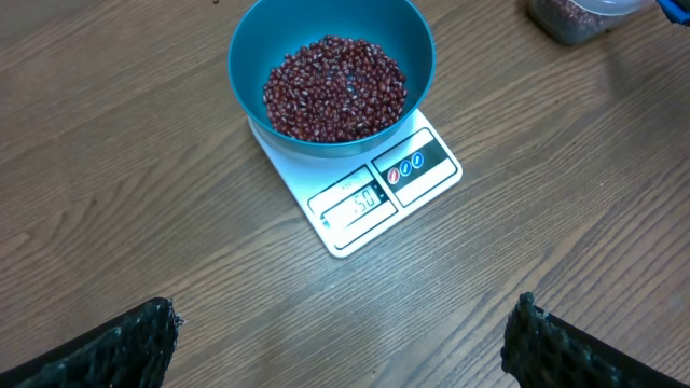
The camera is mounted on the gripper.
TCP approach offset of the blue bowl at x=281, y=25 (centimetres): 29.6
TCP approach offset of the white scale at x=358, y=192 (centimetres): 22.9
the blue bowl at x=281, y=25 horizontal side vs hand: left
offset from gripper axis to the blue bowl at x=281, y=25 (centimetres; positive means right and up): -6.1, 7.1
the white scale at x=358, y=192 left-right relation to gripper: right
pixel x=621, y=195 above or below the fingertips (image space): above
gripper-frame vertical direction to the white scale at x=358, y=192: down
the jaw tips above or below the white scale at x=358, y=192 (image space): below
